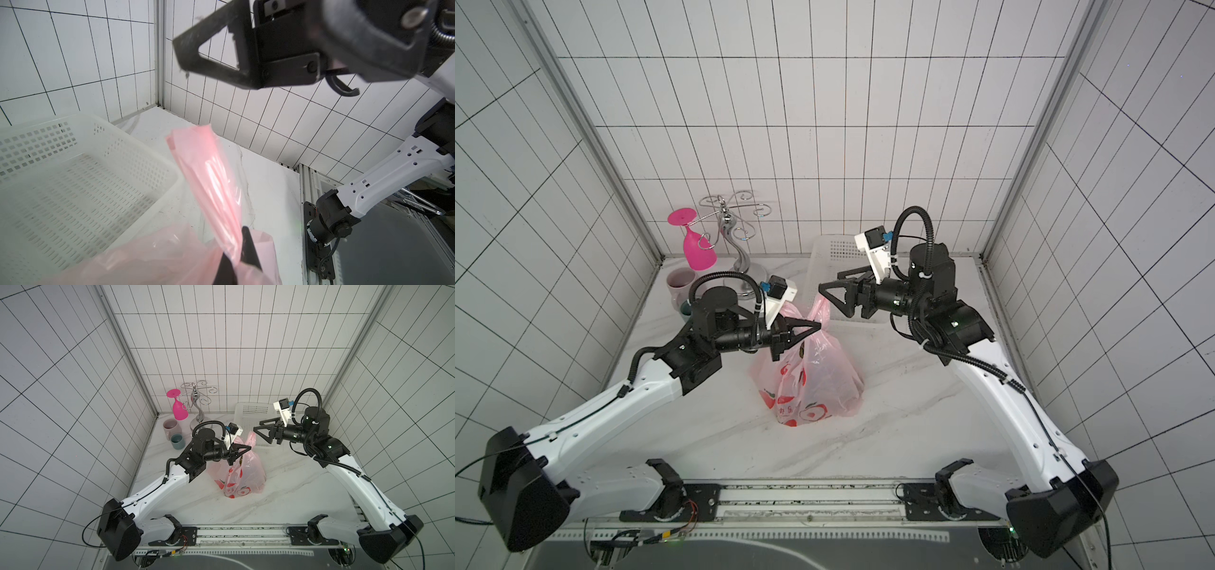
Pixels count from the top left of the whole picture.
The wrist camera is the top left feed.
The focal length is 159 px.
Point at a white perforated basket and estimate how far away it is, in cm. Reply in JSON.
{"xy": [81, 177], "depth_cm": 38.2}
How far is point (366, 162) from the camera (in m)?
0.614
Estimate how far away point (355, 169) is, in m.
0.641
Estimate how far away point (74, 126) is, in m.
0.404
